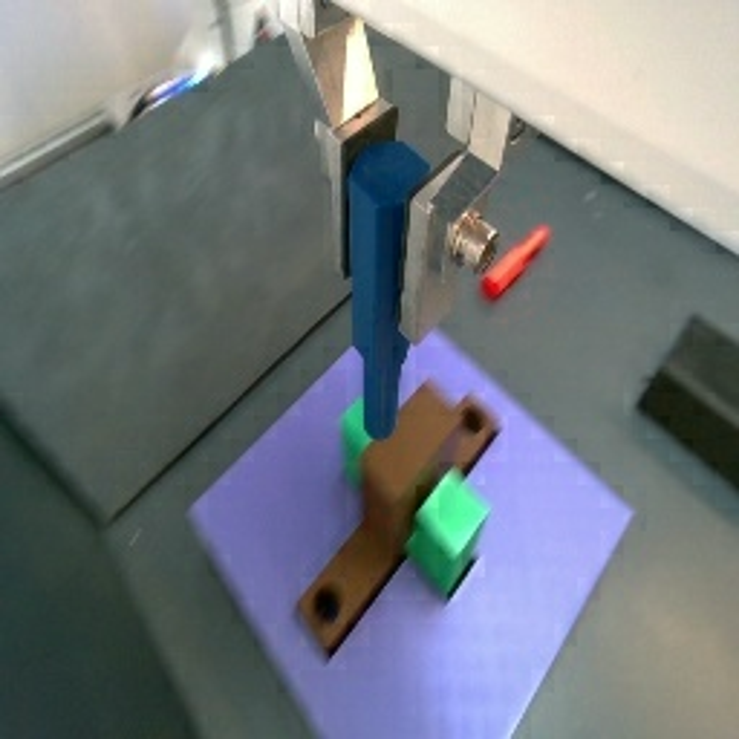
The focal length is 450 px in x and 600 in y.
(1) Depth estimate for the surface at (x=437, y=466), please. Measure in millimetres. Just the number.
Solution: 274
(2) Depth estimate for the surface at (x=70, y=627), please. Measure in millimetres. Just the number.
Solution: 275
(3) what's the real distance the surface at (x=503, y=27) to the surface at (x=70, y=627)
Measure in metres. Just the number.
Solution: 0.328
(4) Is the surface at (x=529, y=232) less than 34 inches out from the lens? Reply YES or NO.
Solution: YES.
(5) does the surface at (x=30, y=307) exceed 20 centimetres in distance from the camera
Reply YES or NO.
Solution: YES.
